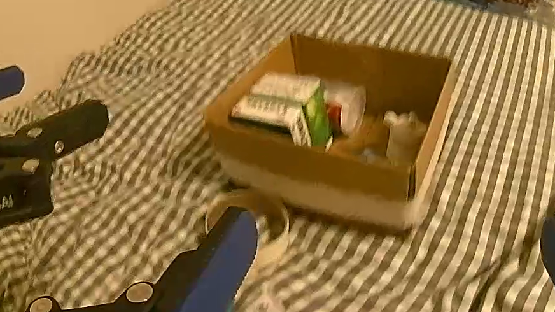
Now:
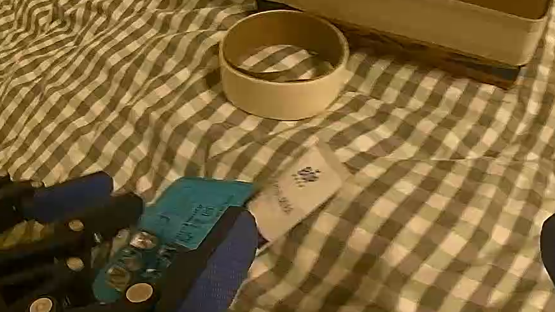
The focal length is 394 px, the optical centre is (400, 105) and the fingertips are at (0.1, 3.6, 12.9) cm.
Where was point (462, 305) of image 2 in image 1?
out of view
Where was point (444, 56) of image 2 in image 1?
[356, 221]
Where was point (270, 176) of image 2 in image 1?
[241, 307]
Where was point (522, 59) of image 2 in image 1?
[405, 225]
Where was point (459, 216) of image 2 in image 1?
out of view
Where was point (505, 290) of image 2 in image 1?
out of view
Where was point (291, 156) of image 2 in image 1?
[253, 295]
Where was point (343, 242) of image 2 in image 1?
out of view
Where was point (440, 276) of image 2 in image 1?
out of view
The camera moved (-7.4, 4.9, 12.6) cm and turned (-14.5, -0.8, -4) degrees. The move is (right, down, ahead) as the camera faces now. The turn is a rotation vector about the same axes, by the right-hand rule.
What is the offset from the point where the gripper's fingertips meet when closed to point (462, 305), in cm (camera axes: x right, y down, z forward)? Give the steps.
Match in image 1: out of view, so can't triangulate
Depth: about 15.7 cm
Right of the camera: about 2.8 cm
Down from the camera: about 8.9 cm
From the fingertips = (right, down, depth) - fingertips = (2.8, 8.9, 15.7) - (0.1, 3.6, 12.9) = (2.7, 5.3, 2.8) cm
Between the fingers? no
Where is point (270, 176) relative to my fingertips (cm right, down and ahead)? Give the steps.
Match in image 1: (241, 307)
Lens distortion: too large to triangulate
Depth: about 19.5 cm
Right of the camera: about -6.8 cm
Down from the camera: about 3.7 cm
From the fingertips = (right, down, depth) - fingertips = (-6.8, 3.7, 19.5) - (0.1, 3.6, 12.9) = (-6.9, 0.1, 6.6) cm
Between the fingers? no
